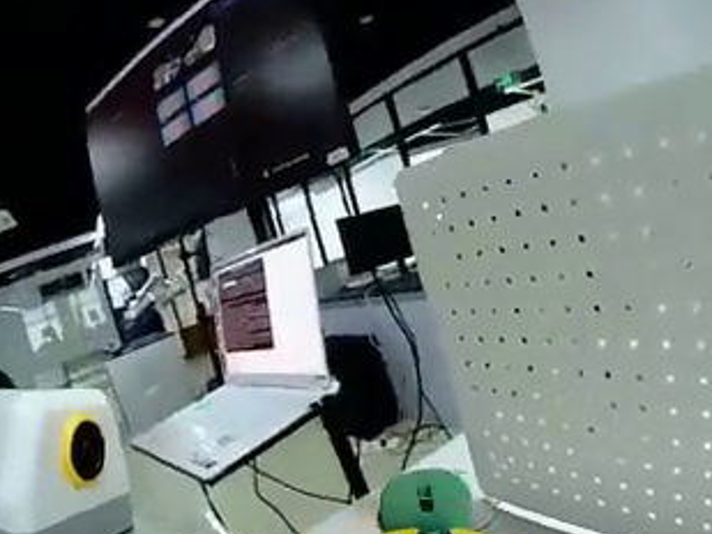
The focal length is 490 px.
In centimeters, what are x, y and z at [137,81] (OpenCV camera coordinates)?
(-40.7, -33.8, 78.1)

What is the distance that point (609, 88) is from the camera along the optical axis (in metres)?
2.37

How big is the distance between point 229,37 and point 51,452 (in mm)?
663

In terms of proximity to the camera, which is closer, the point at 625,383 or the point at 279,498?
the point at 625,383

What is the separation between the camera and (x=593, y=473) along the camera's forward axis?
13.69 inches

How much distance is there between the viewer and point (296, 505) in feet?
6.77

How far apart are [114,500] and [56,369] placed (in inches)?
227.61

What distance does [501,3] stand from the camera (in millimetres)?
3311

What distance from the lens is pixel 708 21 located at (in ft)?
5.91

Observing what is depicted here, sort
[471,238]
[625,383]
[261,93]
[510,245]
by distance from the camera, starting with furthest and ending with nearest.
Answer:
[261,93]
[471,238]
[510,245]
[625,383]

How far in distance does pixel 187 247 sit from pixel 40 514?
4.33 m

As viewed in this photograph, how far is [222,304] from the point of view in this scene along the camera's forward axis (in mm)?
949

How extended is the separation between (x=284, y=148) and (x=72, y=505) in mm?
555

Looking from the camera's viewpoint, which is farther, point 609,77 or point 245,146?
point 609,77

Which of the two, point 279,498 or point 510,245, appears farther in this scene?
point 279,498

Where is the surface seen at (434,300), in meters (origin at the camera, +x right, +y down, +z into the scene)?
(0.077, 0.033, 0.472)

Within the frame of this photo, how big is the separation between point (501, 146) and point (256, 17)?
46.1 cm

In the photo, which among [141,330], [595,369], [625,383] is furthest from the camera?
[141,330]

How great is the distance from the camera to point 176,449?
2.214 feet

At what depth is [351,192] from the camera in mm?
5424

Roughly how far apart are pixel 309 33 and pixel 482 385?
484mm

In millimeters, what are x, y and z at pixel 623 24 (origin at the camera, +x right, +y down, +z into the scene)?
(1432, -1413, 2190)

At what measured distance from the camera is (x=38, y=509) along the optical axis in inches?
4.72
